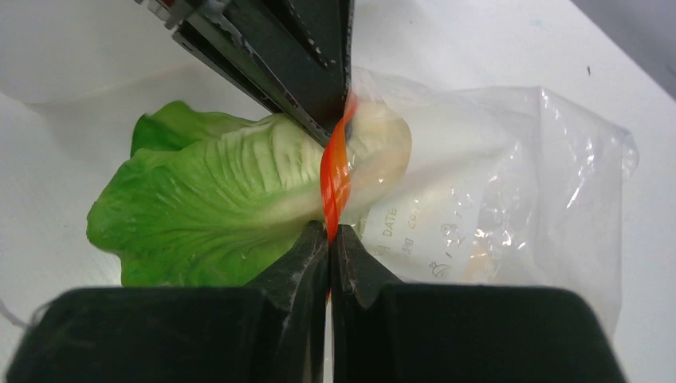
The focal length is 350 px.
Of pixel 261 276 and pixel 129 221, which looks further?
pixel 129 221

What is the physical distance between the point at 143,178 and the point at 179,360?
0.139 metres

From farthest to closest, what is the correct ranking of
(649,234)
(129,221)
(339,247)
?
(649,234) > (129,221) > (339,247)

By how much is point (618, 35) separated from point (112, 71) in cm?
59.7

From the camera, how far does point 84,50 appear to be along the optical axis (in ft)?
0.847

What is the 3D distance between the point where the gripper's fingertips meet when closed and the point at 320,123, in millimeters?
48

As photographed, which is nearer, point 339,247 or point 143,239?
point 339,247

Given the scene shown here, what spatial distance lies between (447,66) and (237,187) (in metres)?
0.317

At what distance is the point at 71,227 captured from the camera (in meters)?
0.262

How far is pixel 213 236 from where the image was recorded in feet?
0.504

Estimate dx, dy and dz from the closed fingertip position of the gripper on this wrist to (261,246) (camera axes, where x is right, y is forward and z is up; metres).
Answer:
(-0.031, 0.008, -0.008)

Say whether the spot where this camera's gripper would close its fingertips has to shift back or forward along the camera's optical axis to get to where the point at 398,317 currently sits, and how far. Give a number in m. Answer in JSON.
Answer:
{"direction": "back", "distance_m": 0.114}

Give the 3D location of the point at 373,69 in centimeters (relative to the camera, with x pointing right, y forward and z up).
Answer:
(4.0, 36.3, 12.8)

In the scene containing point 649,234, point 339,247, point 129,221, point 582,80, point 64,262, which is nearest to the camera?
point 339,247

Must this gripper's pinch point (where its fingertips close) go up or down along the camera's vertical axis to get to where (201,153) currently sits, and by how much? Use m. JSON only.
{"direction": "up", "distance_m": 0.035}

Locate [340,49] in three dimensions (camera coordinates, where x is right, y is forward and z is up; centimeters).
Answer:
(0.2, 14.4, 5.9)

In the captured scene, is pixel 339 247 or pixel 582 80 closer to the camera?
pixel 339 247

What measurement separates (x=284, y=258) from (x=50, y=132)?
0.288 metres

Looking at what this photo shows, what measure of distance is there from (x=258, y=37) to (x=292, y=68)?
0.059 feet

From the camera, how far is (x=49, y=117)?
28.3 cm

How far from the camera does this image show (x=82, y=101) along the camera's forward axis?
290 mm

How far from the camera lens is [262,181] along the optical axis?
153mm

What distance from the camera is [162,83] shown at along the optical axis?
311 millimetres

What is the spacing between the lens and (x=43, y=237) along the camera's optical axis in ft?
0.840

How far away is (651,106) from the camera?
1.394 feet

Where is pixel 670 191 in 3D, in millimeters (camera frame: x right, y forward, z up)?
(377, 384, -2)

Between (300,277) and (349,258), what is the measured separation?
21 mm
